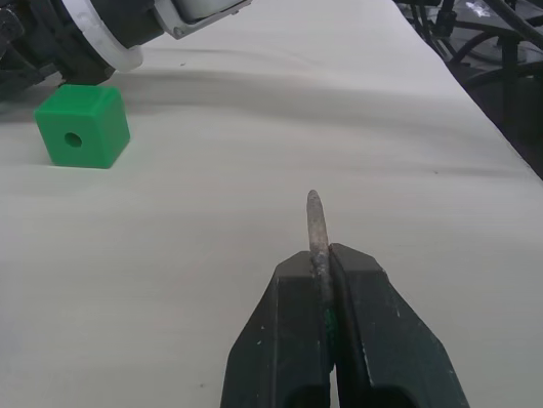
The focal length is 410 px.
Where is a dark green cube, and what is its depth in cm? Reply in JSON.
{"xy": [81, 120], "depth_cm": 17.4}
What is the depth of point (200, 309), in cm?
13.0
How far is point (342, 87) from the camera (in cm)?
28.0
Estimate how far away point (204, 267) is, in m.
0.144
